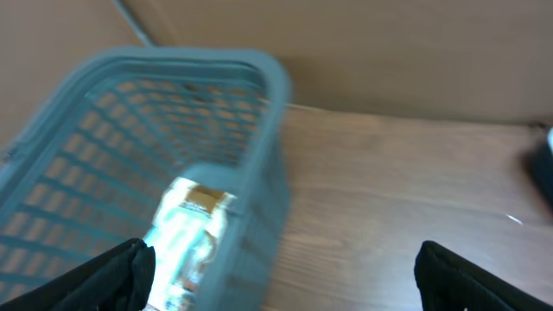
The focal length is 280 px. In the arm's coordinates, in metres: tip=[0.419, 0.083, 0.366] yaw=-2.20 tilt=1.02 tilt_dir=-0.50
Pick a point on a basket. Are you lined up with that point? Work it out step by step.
Basket: pixel (164, 113)
Spot straight below the gripper: (329, 310)
Offset right in the picture ≈ -0.214 m
Offset up in the picture ≈ 0.252 m
Picture right, in the arm's axes = (cos(yaw), sin(yaw)) = (cos(-2.20), sin(-2.20)) = (-0.589, -0.808)
Picture up, in the arm's axes = (-sin(yaw), cos(yaw)) = (0.808, -0.589)
Move = offset right × picture right + offset up × picture up = -0.214 × (-0.589, -0.808) + 0.252 × (0.808, -0.589) = (0.330, 0.024) m
New position = tip + move = (0.419, 0.083) + (0.330, 0.024) = (0.749, 0.107) m
Length of the move = √(0.330² + 0.024²) = 0.331 m
Lined up (within 0.02 m)? 0.331 ≥ 0.02, so no
